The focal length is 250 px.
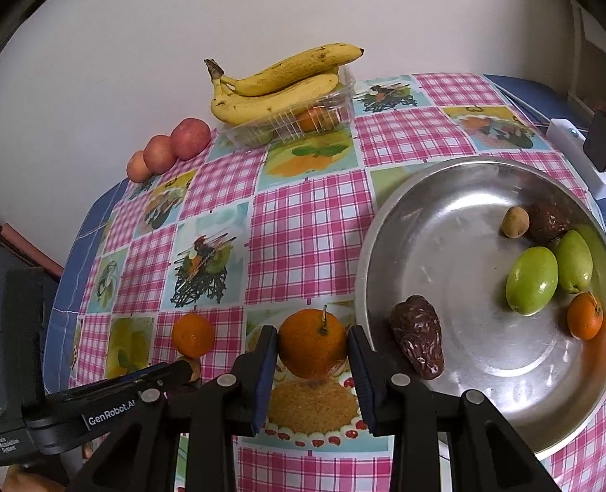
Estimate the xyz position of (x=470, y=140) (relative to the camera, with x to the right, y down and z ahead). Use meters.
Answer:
(0.180, -0.120, 0.214)

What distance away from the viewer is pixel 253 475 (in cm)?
13.4

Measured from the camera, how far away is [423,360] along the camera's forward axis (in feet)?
0.42

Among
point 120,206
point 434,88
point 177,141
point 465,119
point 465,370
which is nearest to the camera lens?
point 465,370

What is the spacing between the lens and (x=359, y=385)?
0.08 metres

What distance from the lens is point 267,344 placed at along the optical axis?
0.10 meters

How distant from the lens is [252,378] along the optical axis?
7.4 cm

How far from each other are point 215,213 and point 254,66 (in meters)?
0.29

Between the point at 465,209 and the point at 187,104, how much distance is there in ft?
1.67

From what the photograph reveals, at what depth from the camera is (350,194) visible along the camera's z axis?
0.764 feet

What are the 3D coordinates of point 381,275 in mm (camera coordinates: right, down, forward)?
(54, 20, 167)

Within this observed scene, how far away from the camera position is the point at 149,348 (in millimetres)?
234

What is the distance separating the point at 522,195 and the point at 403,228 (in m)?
0.13

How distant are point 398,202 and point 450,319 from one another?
9.5 centimetres

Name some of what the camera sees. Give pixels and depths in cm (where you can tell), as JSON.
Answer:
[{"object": "wrinkled date", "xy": [418, 341], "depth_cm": 13.2}, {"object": "small orange fruit", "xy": [584, 317]}, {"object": "mandarin", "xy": [192, 333], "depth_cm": 18.6}, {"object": "shiny steel bowl", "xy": [456, 232], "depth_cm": 18.1}, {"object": "tan round fruit", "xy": [515, 221], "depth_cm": 14.8}]

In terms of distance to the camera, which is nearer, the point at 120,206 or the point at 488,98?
the point at 488,98

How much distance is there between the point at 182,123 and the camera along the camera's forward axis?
15.32 inches

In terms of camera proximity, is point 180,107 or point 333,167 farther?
point 180,107
